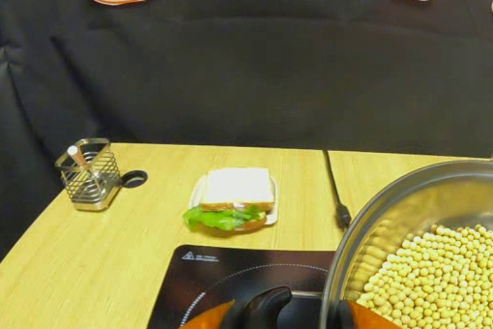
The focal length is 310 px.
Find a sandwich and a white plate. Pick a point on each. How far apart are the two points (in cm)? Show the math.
Sandwich: at (237, 195), depth ≈ 46.0 cm
White plate: at (271, 215), depth ≈ 47.0 cm
Offset in the image plane ≈ 6.1 cm
Depth offset = 47.0 - 46.0 = 1.0 cm
Distance = √(offset in the image plane² + depth offset²) = √(6.1² + 1.0²) = 6.2 cm
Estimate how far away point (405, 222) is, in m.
0.211
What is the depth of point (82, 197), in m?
0.448
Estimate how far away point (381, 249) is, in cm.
19.8
